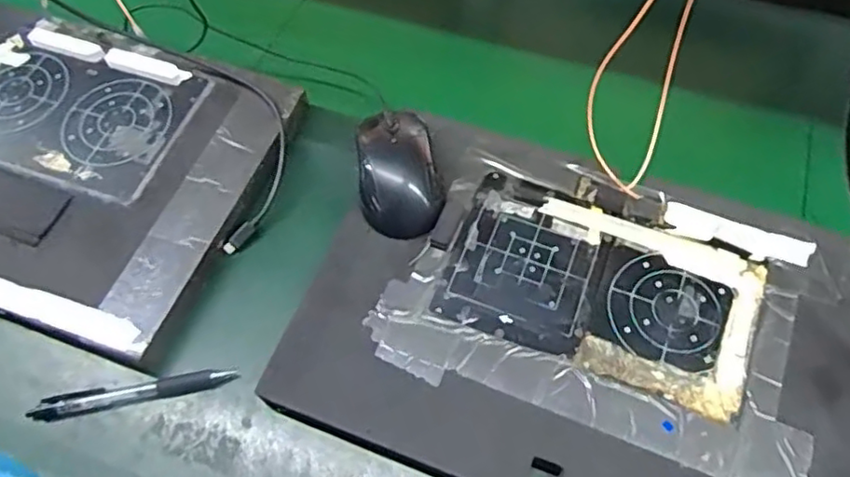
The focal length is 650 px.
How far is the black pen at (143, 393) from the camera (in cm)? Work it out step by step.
Edges: (25, 413), (238, 372)
Actual size across the view ≈ 15.1 cm
Size in the image = √((238 - 25)² + (413 - 372)²) = 217 px
Distance = focal length × actual size / size in the image = 650 × 15.1 / 217 = 45.2 cm
